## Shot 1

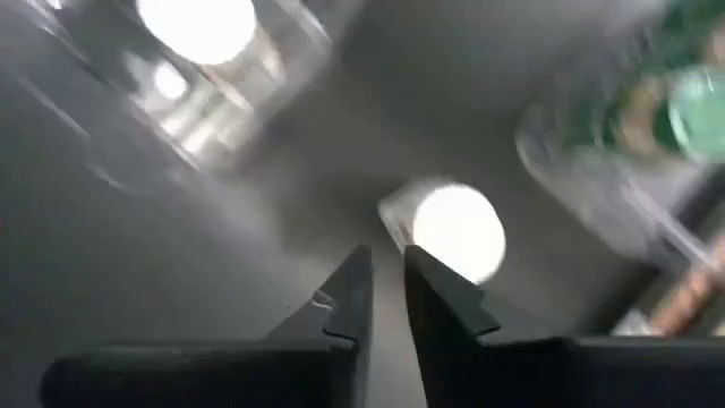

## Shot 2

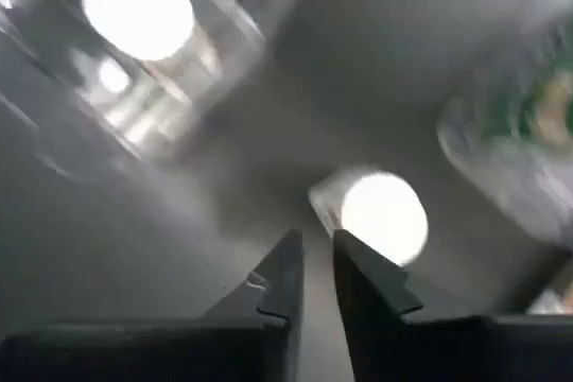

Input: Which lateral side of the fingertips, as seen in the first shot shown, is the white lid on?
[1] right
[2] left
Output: 2
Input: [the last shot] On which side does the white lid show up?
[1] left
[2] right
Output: 1
